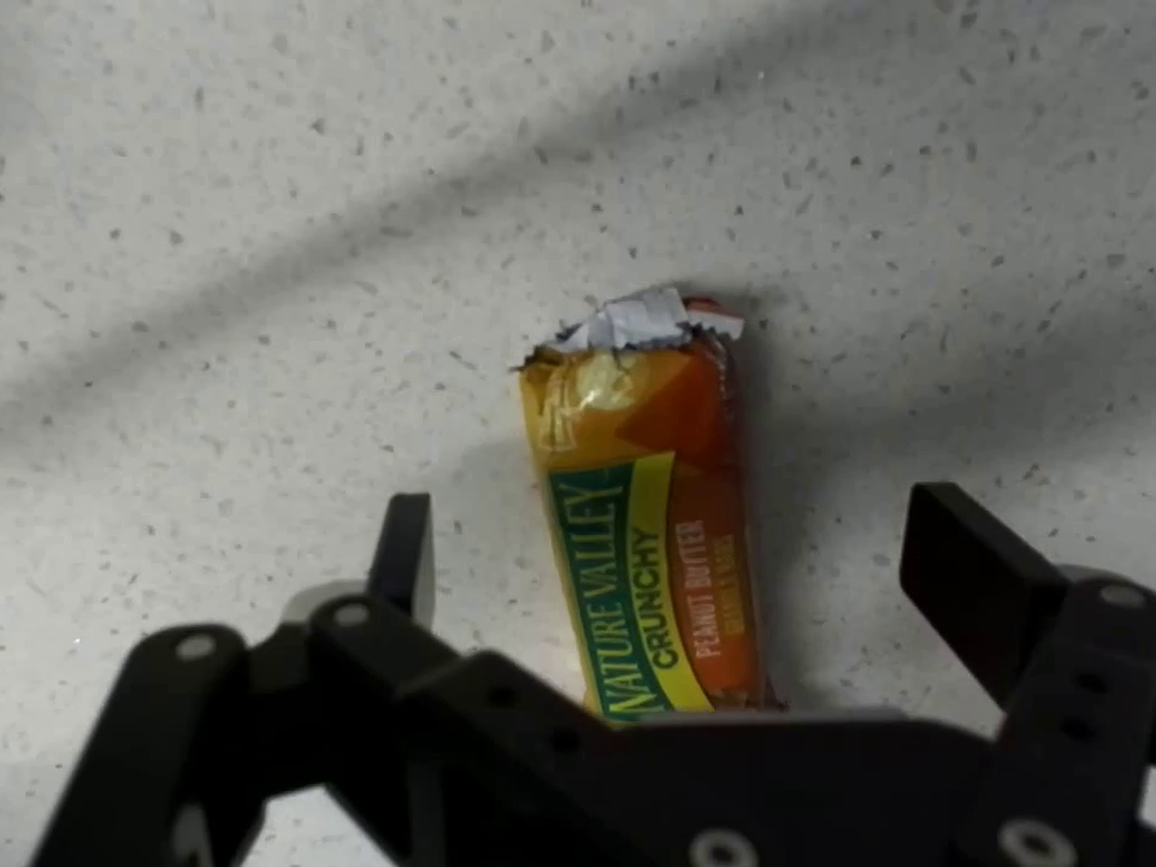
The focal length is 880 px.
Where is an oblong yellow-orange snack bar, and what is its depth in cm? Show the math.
Position in the image: (632, 417)
Opposite edges: (548, 514), (742, 500)
Apparent size = √((742 − 548)² + (514 − 500)²) = 195 px
Real size ≈ 3.8 cm
Distance from the camera = focal length × real size / apparent size = 880 × 3.8 / 195 = 17.1 cm
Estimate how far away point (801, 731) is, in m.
0.091
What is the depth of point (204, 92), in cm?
16.0
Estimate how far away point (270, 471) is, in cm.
19.5
